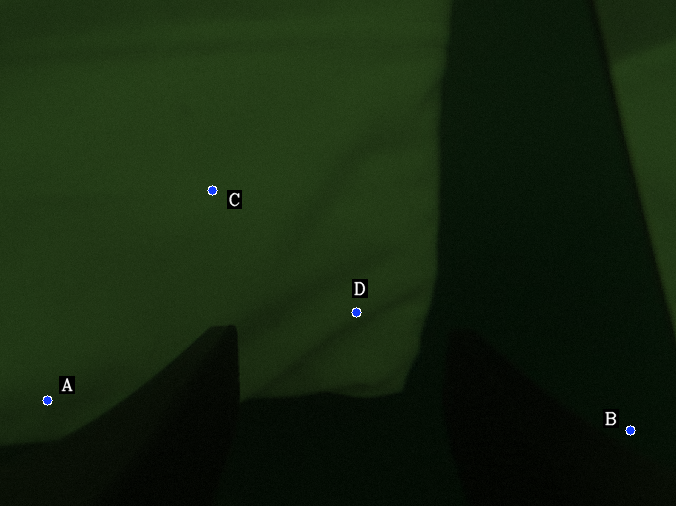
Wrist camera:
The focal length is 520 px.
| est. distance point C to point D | 7 cm |
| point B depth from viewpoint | 24 cm |
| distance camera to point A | 21 cm |
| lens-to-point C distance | 19 cm |
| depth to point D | 21 cm |
